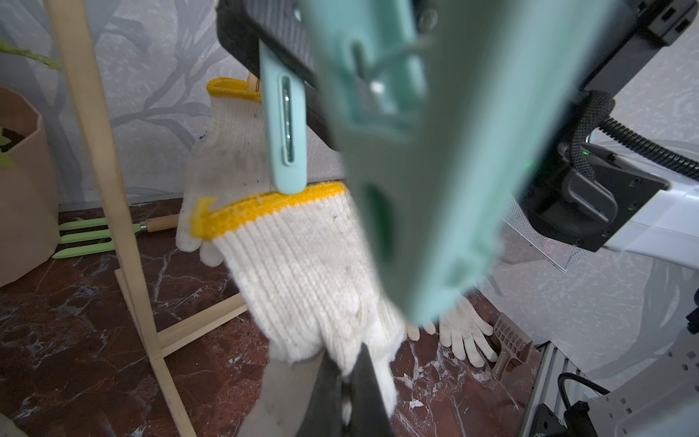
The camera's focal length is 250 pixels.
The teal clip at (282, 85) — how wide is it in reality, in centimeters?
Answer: 1.4
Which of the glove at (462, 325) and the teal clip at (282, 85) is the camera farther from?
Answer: glove
